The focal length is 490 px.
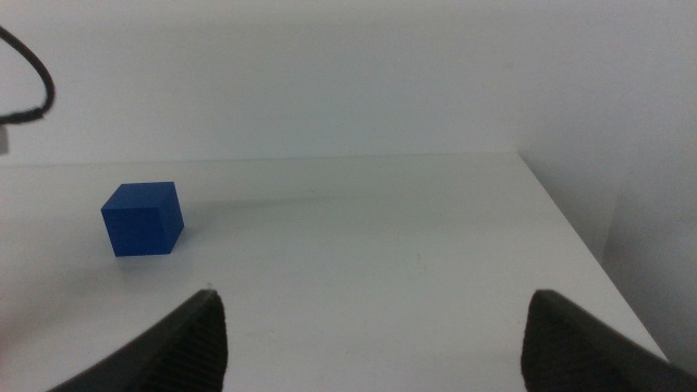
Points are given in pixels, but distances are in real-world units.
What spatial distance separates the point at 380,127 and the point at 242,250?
0.261 metres

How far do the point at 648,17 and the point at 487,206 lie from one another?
11.62 inches

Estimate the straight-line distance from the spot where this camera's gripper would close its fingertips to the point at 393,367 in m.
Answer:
0.226

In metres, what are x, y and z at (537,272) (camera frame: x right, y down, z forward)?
(0.165, 0.062, 0.415)

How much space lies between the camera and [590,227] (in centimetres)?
69.6

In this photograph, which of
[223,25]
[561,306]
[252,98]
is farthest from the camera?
[252,98]

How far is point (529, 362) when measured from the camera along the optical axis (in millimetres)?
115

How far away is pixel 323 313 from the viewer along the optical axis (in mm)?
378

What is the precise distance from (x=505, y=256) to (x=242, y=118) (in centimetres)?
36.1

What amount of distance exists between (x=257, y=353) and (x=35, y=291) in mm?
213

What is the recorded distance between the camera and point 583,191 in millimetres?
670

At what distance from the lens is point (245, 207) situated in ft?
1.748

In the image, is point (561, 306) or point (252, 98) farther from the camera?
point (252, 98)

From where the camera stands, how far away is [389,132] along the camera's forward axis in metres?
0.630

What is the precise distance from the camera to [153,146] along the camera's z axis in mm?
641

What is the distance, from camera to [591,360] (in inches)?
3.50

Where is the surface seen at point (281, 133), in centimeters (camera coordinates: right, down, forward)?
(-7.7, -8.4, 63.1)

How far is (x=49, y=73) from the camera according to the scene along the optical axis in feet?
1.955

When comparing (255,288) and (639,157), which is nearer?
(255,288)

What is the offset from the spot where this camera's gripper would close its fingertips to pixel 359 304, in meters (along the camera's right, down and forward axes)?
(0.007, 0.051, 0.267)

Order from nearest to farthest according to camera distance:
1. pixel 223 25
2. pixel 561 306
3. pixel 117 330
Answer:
pixel 561 306 < pixel 117 330 < pixel 223 25

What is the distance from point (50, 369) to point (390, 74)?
45.2 centimetres

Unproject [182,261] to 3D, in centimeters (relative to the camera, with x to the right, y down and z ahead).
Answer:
(-14.4, 5.7, 44.7)

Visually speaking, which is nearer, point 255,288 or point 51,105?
point 255,288

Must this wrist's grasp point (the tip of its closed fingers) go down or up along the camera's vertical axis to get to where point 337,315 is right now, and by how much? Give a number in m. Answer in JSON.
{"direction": "down", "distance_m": 0.057}

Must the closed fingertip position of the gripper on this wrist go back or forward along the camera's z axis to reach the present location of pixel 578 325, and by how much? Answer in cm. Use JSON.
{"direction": "back", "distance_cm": 2.3}

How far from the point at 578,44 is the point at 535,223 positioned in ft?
0.790
